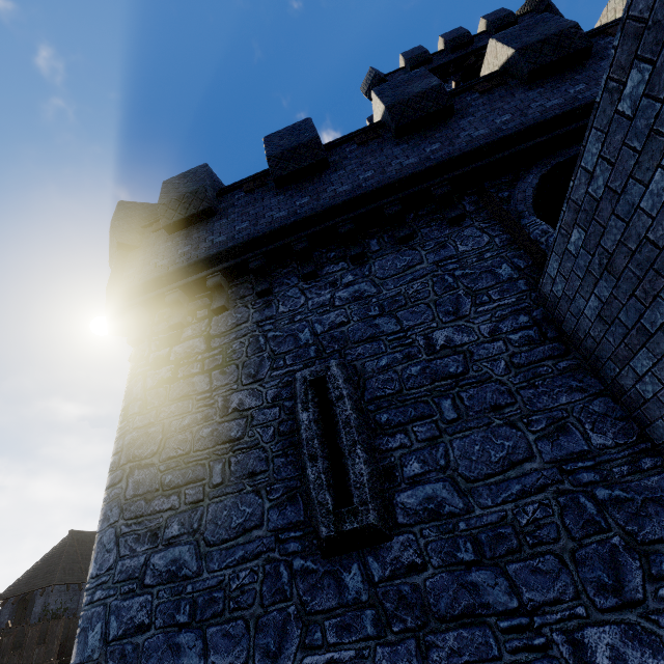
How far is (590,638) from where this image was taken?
3.03 metres

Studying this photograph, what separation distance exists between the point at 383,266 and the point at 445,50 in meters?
21.8

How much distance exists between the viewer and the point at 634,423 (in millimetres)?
3809

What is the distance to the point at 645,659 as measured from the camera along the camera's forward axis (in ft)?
9.43

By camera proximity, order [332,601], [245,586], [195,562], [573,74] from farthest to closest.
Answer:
[573,74], [195,562], [245,586], [332,601]

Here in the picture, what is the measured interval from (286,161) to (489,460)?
7.39 meters

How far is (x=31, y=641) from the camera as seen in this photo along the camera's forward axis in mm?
22562

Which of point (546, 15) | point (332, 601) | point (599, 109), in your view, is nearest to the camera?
point (599, 109)

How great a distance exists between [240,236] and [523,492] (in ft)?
22.4

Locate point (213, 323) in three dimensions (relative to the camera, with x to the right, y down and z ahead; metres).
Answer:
(-2.44, -0.18, 6.83)

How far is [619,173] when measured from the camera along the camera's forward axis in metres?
2.87

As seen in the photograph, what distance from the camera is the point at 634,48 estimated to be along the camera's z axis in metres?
2.40

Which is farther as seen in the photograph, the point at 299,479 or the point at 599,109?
the point at 299,479

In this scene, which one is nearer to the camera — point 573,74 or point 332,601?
point 332,601

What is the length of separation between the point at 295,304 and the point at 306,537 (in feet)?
12.7

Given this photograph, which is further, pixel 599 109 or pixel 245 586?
pixel 245 586

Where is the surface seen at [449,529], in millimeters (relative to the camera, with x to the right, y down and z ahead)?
(1340, 2249, 3777)

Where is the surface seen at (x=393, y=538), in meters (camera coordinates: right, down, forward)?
(0.72, 2.42, 3.89)

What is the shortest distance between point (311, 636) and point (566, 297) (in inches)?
196

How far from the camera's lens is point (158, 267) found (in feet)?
25.3

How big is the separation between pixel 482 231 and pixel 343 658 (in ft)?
20.9

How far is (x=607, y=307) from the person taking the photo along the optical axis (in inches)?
141

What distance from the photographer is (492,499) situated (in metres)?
3.81
